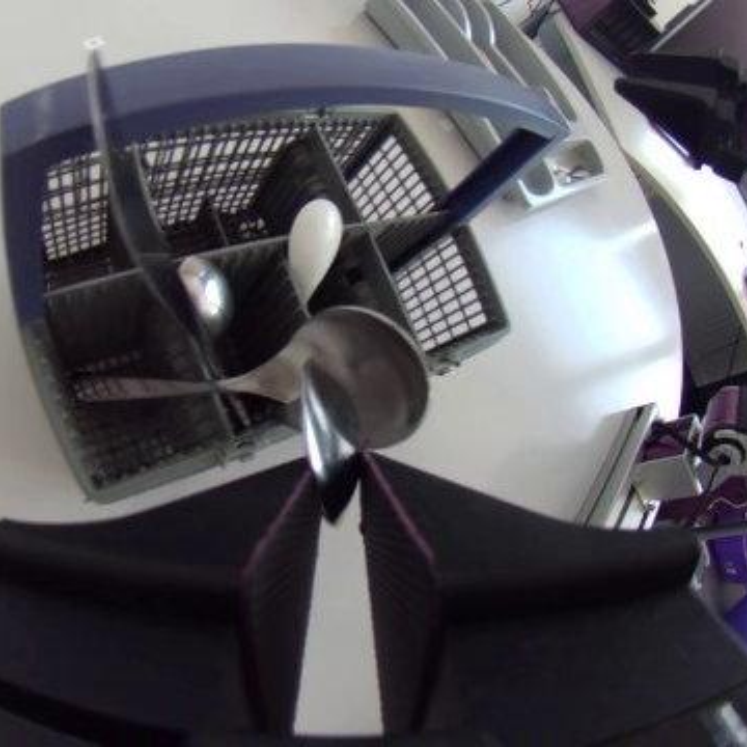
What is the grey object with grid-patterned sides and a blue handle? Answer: It is a cutlery basket, like the ones used in dishwashers.
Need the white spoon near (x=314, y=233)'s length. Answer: 3.7cm
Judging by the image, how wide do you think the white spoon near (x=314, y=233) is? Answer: 2.1cm
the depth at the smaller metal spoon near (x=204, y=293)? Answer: 17.8cm
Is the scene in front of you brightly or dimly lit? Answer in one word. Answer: Brightly
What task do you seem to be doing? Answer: Moving cutlery between a basket and a tray
